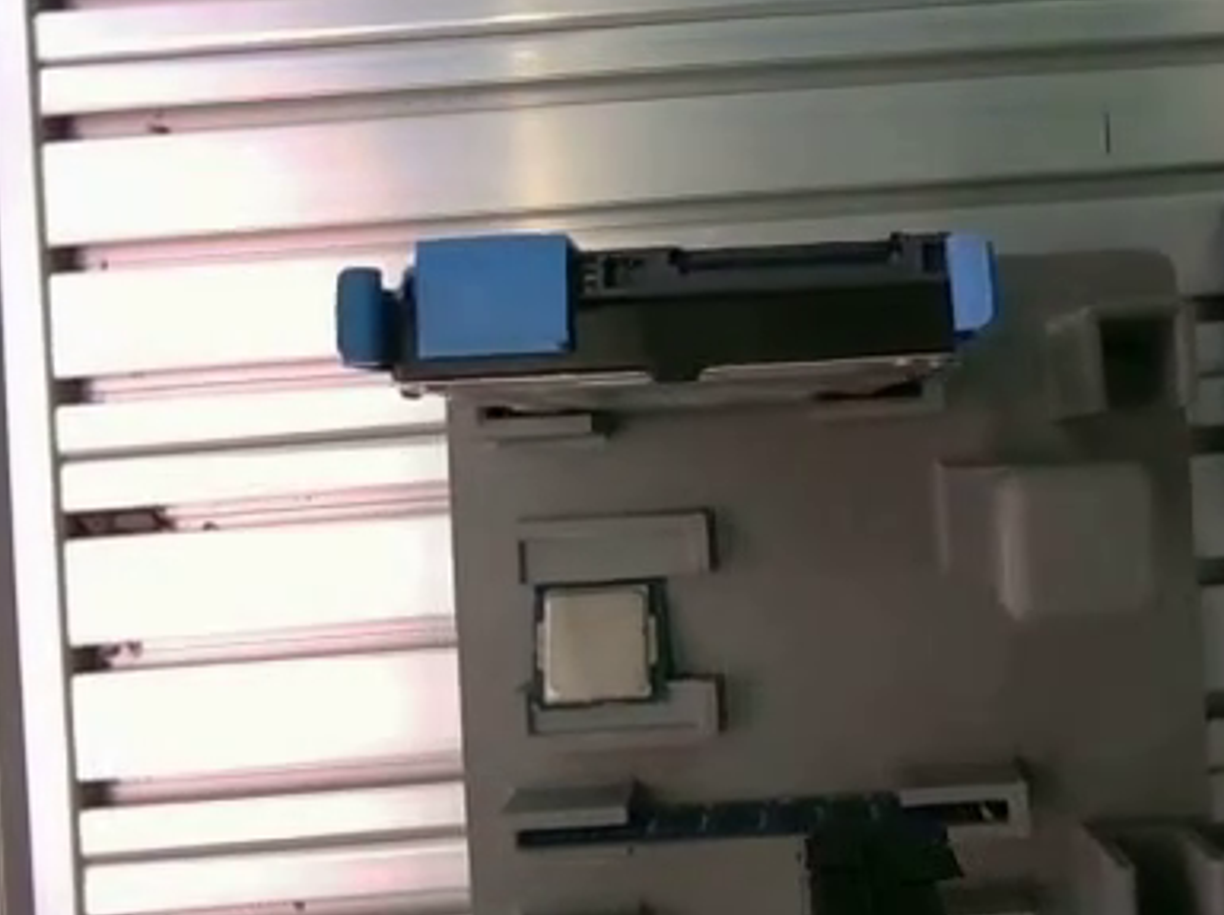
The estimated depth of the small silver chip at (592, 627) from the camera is 359 millimetres.
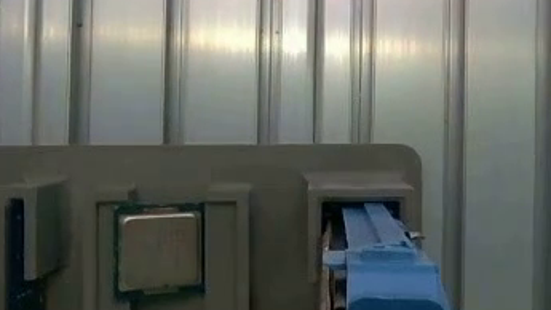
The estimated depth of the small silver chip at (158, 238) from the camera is 251 millimetres.
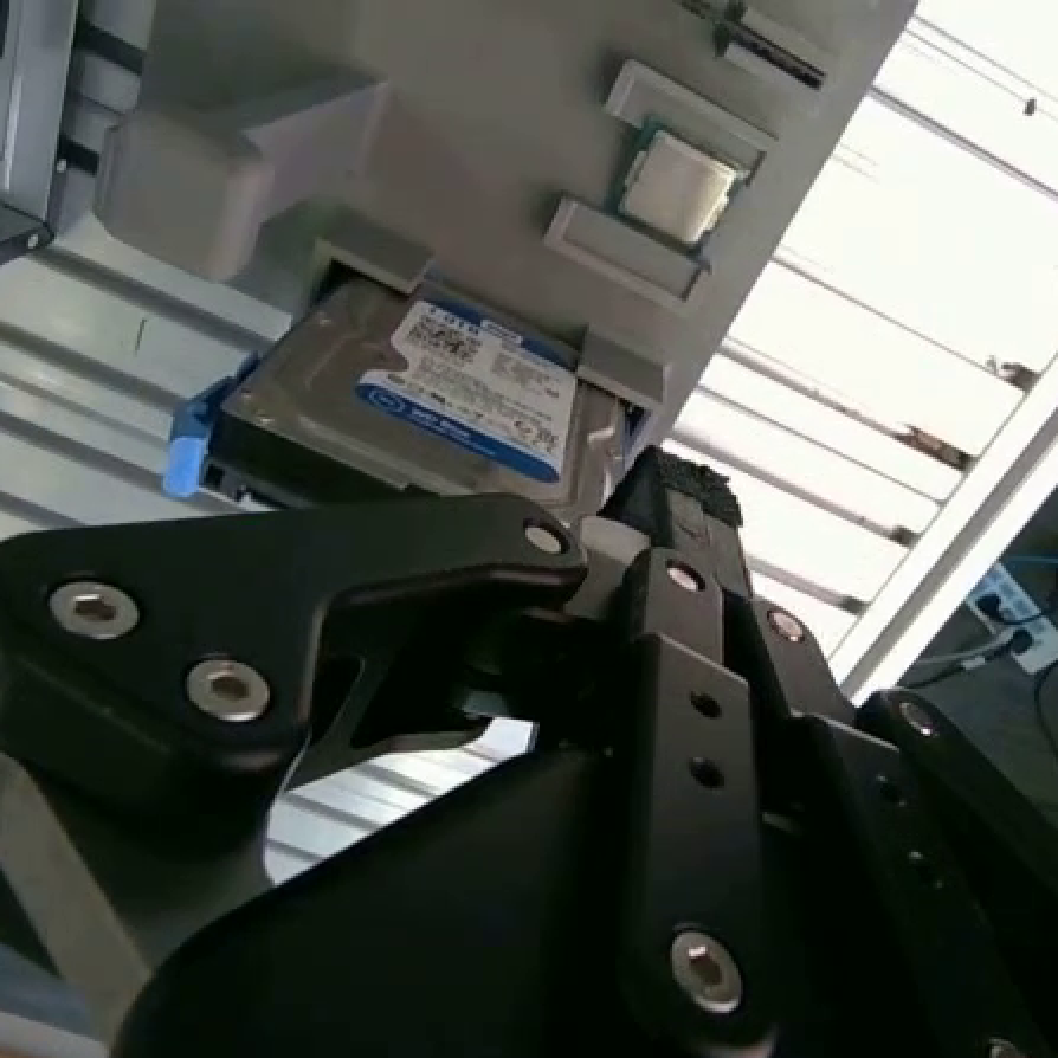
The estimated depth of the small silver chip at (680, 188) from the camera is 314 millimetres.
